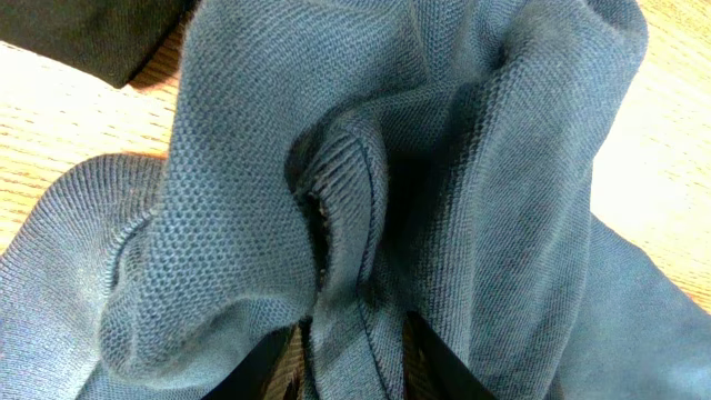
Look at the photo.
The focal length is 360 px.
- Up or down in my own frame, to aim at the ribbed hem at pixel 350,211?
= up
